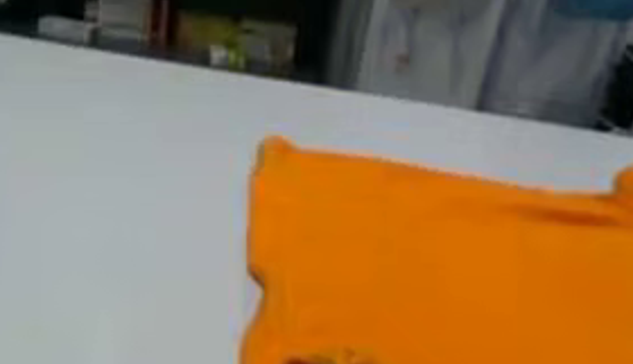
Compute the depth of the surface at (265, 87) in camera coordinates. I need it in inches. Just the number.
29.4
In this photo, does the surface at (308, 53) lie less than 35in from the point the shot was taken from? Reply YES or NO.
NO
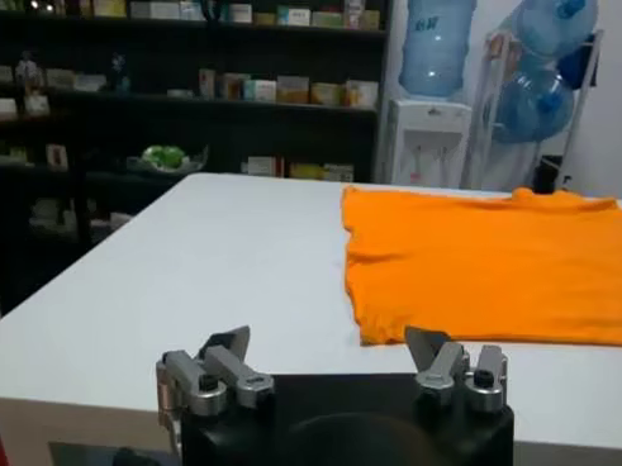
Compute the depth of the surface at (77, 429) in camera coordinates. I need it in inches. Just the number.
10.8
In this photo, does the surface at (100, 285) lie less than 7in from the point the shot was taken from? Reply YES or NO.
NO
